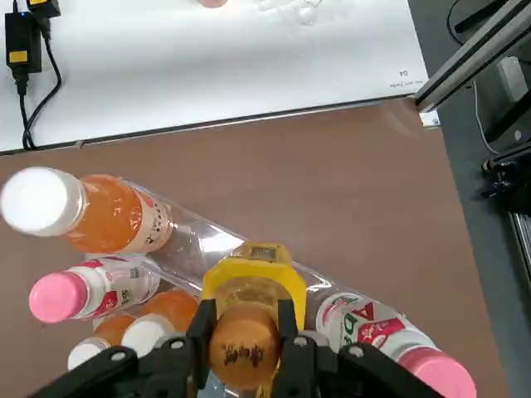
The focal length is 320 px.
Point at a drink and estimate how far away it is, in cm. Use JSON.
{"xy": [104, 285], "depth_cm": 30.1}
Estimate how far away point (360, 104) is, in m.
0.623
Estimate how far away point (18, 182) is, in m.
0.183
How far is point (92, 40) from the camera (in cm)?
62.3
